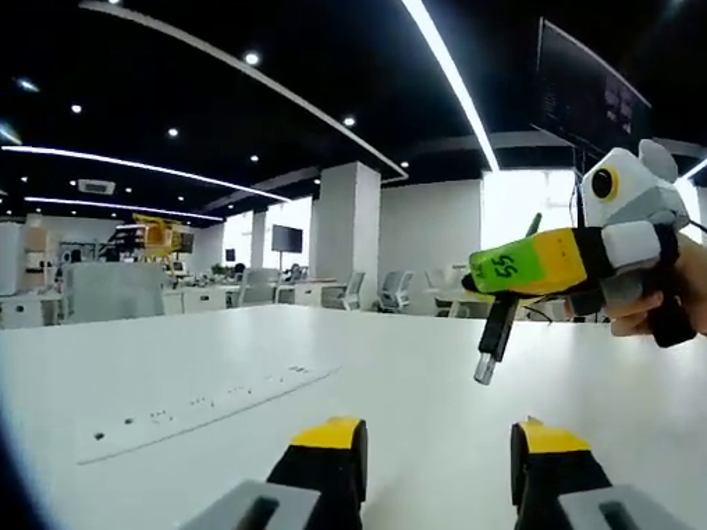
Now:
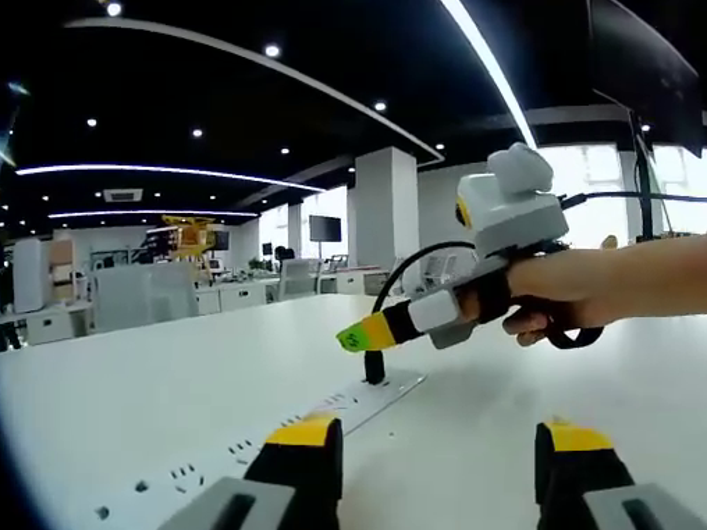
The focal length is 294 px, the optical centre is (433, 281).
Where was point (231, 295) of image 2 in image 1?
[193, 299]
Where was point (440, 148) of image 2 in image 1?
[405, 166]
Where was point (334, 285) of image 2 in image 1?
[292, 296]
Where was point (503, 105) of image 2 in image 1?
[468, 127]
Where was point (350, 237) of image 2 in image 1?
[310, 248]
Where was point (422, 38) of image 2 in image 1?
[396, 57]
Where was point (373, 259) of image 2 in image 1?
[332, 272]
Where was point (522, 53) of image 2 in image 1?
[491, 78]
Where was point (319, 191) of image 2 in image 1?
[284, 200]
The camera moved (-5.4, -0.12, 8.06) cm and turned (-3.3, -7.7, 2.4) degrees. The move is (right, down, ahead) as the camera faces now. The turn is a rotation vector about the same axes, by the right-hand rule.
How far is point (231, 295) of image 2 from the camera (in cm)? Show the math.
Match in image 1: (193, 299)
Lens distortion: too large to triangulate
Depth ≈ 169.6 cm
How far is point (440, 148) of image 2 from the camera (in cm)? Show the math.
Match in image 1: (405, 166)
Lens distortion: too large to triangulate
Depth ≈ 448.7 cm
